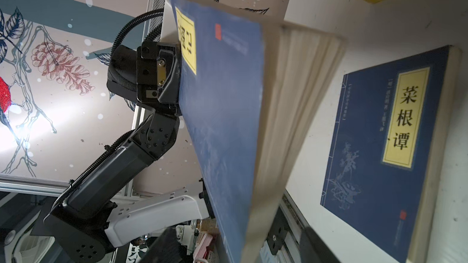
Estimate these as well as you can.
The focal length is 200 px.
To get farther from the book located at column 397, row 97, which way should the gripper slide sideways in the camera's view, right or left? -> left
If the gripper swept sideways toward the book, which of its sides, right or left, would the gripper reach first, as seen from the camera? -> left
